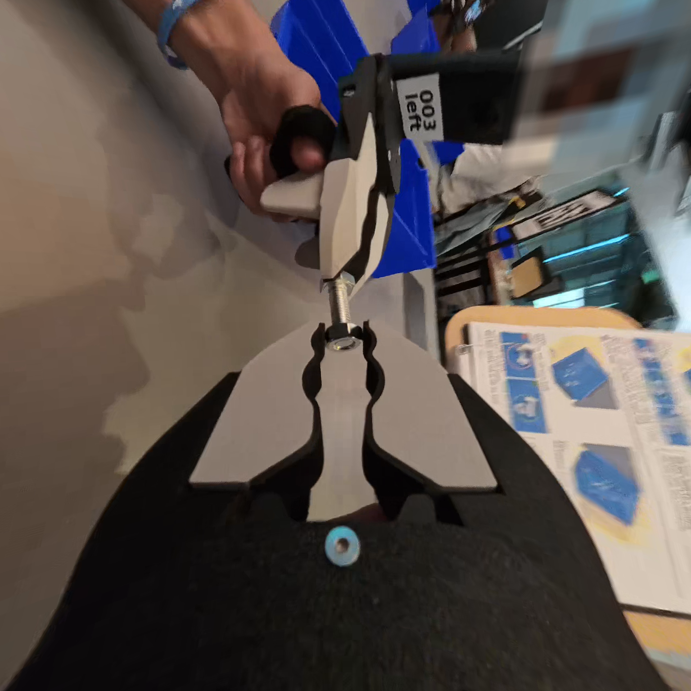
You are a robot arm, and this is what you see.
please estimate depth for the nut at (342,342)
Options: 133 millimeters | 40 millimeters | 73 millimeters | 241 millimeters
133 millimeters

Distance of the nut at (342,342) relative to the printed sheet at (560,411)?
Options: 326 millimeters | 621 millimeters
326 millimeters

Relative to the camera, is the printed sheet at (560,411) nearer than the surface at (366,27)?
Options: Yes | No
Yes

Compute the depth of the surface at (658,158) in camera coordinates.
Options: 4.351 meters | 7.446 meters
4.351 meters

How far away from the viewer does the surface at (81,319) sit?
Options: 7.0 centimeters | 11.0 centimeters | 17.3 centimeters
17.3 centimeters

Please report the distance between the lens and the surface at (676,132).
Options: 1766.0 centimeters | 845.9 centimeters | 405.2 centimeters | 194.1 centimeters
405.2 centimeters

